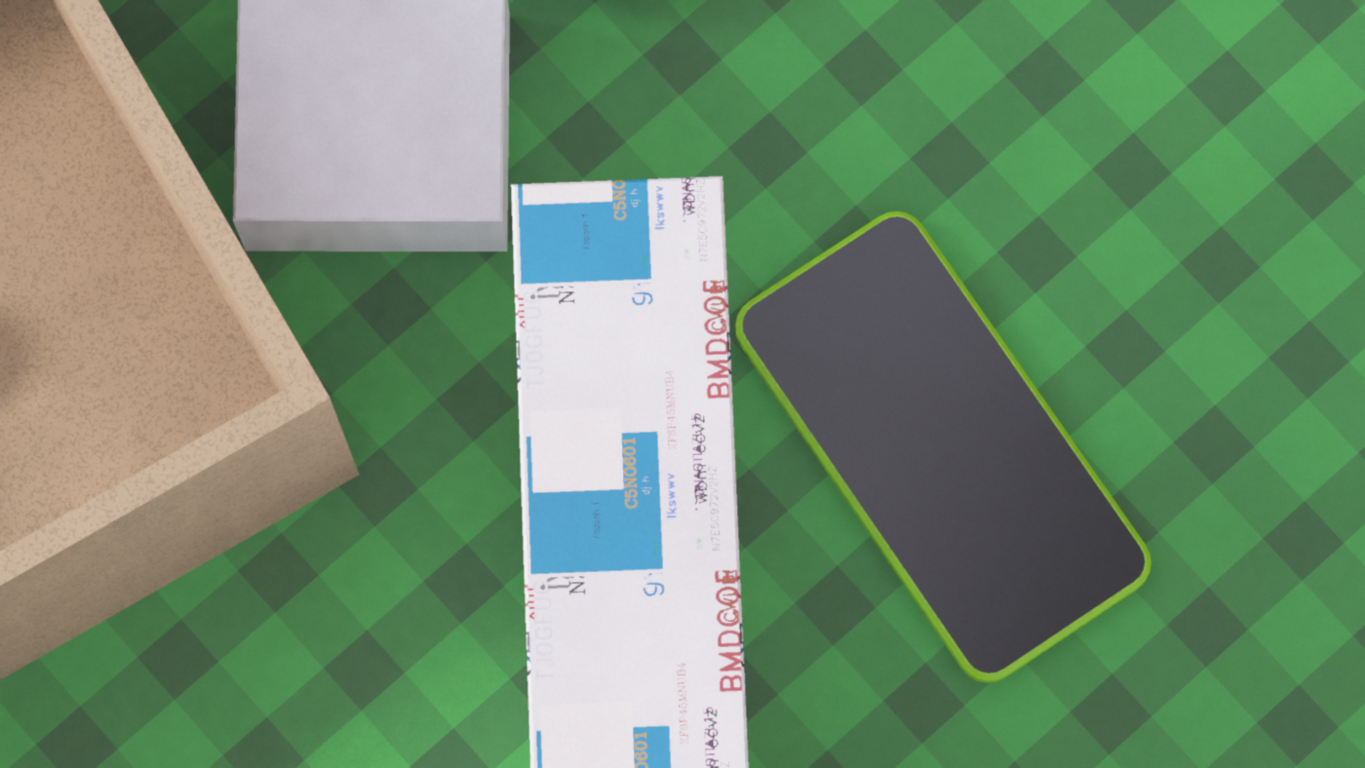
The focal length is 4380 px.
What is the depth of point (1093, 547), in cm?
135.1
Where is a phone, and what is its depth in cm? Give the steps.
Position in the image: (943, 446)
Edge pixels: (814, 258), (1071, 632)
Apparent size = √((1071 − 814)² + (632 − 258)²) = 454 px
True size ≈ 14.1 cm
Depth = focal length × true size / apparent size = 4380 × 14.1 / 454 = 136.0 cm
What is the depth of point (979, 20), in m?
1.39
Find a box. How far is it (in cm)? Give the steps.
Position in the image: (371, 125)
Edge pixels: (235, 125), (508, 125)
Apparent size = 508 − 235 = 273 px
True size ≈ 8.4 cm
Depth = focal length × true size / apparent size = 4380 × 8.4 / 273 = 134.8 cm
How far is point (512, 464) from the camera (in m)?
1.36
